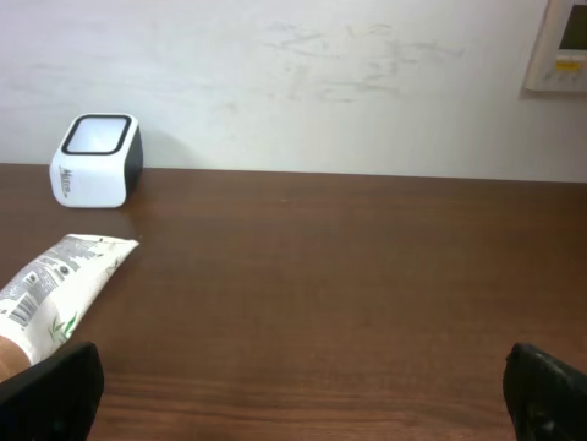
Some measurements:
For the next grasp on the tube, shift left or shift right? Left
